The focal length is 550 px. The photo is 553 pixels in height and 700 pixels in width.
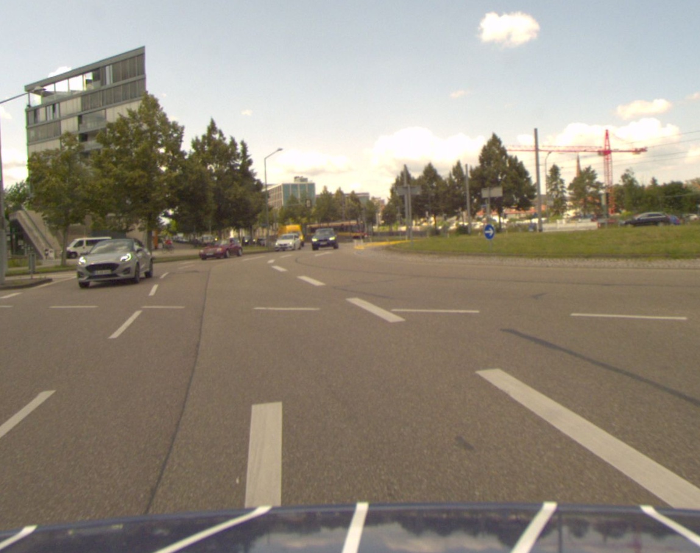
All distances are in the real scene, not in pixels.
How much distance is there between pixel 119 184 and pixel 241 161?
14436 mm

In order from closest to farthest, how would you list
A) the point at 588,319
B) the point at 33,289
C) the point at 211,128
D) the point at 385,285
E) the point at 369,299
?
the point at 588,319 < the point at 369,299 < the point at 385,285 < the point at 33,289 < the point at 211,128

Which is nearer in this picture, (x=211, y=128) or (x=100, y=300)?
(x=100, y=300)

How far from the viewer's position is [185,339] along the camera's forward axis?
352 inches

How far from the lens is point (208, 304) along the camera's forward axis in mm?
12897

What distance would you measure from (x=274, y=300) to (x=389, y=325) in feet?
15.0

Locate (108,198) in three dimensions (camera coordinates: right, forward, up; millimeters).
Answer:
(-17772, 41017, 5841)

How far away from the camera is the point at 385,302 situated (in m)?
11.5

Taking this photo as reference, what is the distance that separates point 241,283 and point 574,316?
430 inches

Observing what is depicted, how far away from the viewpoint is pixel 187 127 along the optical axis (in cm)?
4474

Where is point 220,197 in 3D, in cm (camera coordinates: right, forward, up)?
(-1183, 5080, 736)

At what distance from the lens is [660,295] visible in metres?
10.0

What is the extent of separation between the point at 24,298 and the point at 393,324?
13.4 metres

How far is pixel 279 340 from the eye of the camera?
8393 mm

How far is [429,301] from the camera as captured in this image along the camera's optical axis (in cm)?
1119

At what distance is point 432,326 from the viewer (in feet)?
28.1

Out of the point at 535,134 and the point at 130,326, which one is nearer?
the point at 130,326

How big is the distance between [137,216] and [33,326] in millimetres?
32285

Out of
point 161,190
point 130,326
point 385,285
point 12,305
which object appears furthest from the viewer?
point 161,190

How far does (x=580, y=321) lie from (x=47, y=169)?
3582cm

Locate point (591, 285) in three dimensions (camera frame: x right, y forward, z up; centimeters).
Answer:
(521, 1186, -16)

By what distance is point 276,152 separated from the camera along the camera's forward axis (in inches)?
2200
